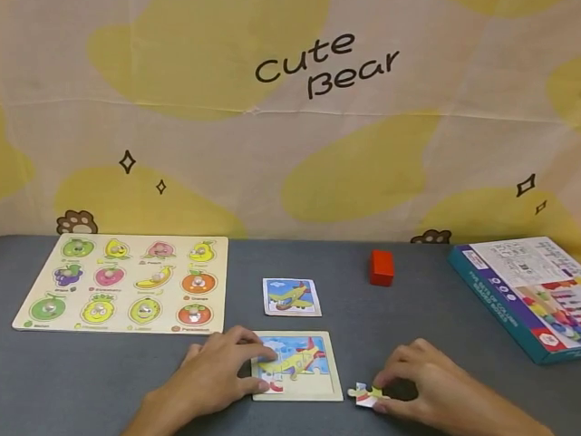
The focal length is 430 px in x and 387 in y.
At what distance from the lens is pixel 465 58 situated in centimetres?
62.1

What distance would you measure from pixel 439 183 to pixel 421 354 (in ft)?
1.152

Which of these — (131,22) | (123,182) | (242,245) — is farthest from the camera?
(242,245)

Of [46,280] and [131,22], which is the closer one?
[131,22]

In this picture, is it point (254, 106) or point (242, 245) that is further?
point (242, 245)

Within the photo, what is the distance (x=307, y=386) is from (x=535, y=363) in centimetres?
31.6

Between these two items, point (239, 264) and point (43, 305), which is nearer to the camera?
point (43, 305)

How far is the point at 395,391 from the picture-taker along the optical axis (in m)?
0.554

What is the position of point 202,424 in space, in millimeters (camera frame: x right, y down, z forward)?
(-102, 270, 485)

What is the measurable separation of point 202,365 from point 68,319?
0.260 metres

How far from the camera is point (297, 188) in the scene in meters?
0.721

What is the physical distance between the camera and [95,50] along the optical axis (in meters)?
0.541

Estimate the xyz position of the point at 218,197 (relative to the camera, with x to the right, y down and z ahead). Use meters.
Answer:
(-0.121, -0.039, 0.710)

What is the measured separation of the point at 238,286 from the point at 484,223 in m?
0.459

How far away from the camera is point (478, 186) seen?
2.503 ft

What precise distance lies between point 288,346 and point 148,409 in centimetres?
23.0

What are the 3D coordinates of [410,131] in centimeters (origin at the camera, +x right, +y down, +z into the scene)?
(17.7, -14.3, 68.2)

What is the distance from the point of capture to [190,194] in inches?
27.58

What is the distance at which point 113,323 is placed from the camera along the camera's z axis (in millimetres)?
583

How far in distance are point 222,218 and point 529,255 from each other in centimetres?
50.3

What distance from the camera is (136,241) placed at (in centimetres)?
73.5

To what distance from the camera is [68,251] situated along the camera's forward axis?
690 millimetres

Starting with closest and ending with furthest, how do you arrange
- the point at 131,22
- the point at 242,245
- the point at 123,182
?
the point at 131,22 → the point at 123,182 → the point at 242,245
